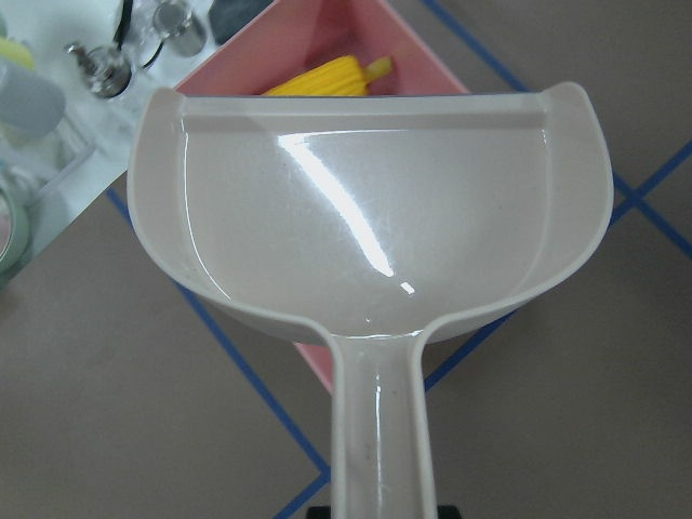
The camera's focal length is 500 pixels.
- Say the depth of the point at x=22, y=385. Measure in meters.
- 0.548 m.
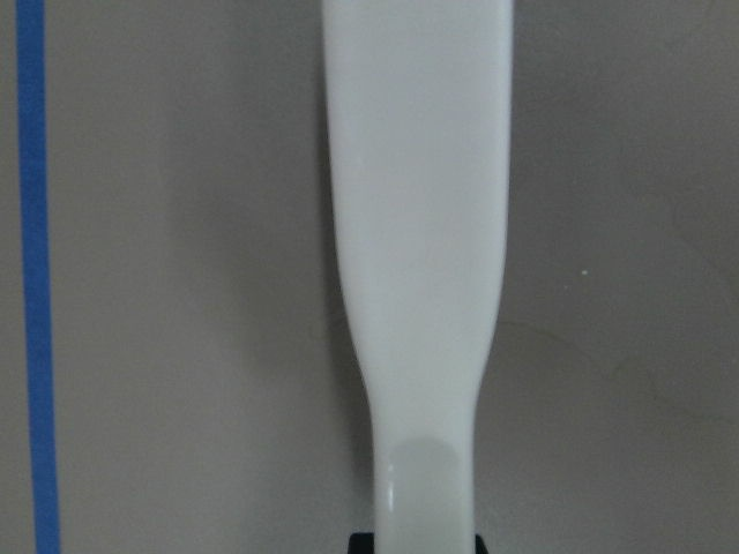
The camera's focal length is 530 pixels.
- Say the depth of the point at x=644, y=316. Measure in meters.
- 0.190 m.
